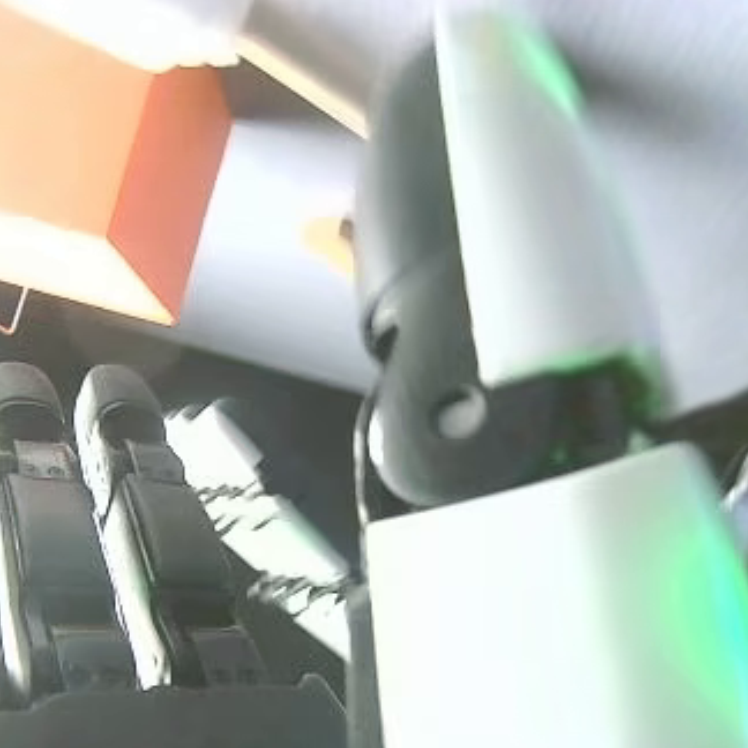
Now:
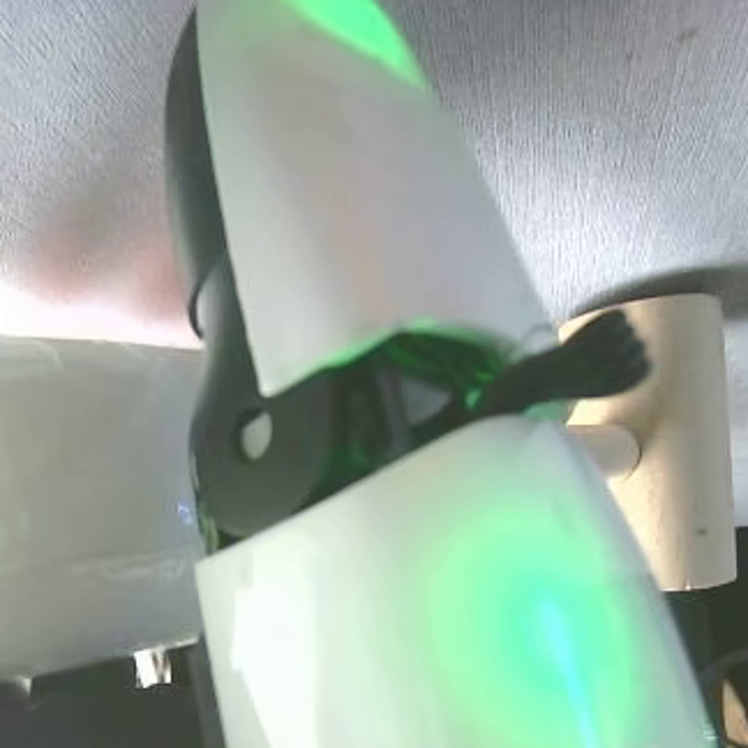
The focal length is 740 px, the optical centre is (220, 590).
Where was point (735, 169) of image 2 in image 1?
out of view
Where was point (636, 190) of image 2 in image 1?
out of view
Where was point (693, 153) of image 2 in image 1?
out of view
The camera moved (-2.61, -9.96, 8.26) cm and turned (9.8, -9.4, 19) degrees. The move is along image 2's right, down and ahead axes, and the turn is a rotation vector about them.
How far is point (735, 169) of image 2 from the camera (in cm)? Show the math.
Match in image 1: out of view, so can't triangulate
Depth ~ 12.1 cm
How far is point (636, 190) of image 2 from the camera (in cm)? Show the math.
Match in image 1: out of view, so can't triangulate
Depth ~ 12.6 cm
